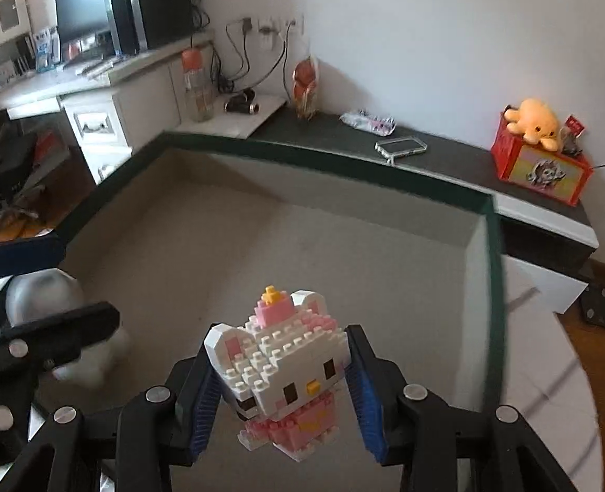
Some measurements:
Input: Which is at a greater distance from the camera, the spot at (360, 185) or the brick cat seen at (277, 368)? Tell me briefly.
Output: The spot at (360, 185) is further away.
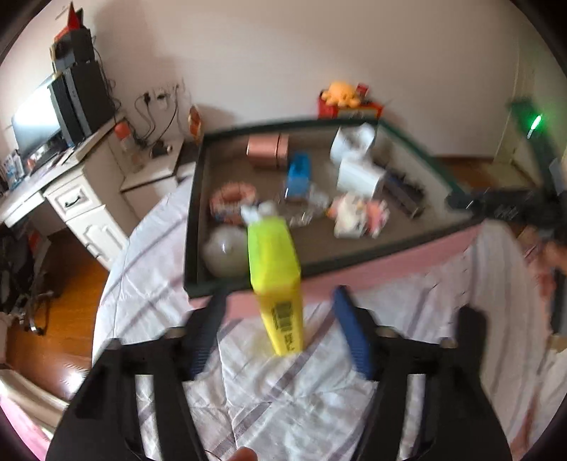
Input: Which is at a greater distance from the camera, the spot at (127, 140) or the yellow highlighter seen at (276, 284)? Tell me briefly.
Output: The spot at (127, 140) is further away.
